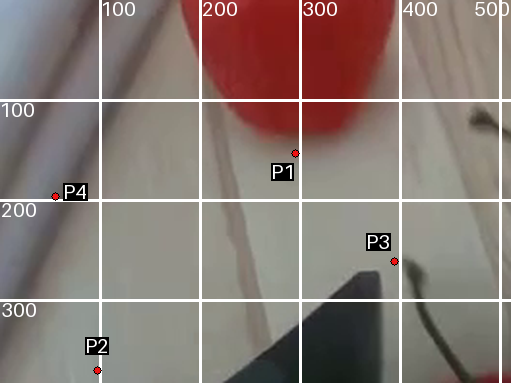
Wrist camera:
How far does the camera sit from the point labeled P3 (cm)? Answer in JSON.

{"value_cm": 11.5}

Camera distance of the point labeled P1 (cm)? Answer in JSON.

{"value_cm": 12.9}

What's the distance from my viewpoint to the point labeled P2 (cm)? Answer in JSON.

{"value_cm": 12.7}

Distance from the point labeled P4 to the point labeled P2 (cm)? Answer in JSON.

{"value_cm": 3.6}

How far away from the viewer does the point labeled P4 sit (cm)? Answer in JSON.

{"value_cm": 13.9}

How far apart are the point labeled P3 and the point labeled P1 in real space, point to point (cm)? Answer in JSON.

{"value_cm": 3.1}

